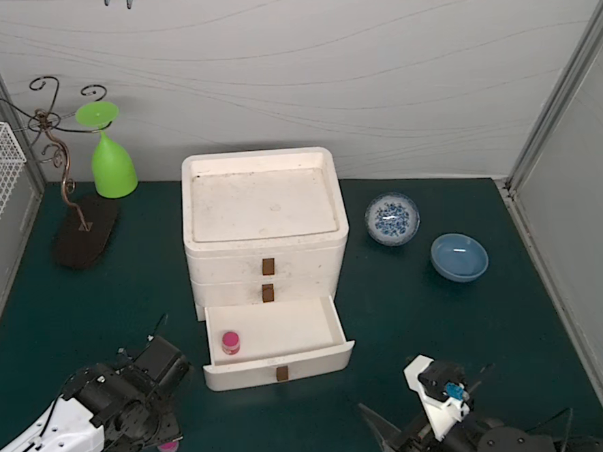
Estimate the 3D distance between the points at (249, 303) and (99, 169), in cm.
37.7
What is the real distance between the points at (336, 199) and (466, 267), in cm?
39.2
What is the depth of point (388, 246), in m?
1.115
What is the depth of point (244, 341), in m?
0.947
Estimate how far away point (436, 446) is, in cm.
57.9
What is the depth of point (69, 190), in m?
1.028
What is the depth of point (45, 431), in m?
0.504
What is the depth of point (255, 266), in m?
0.843
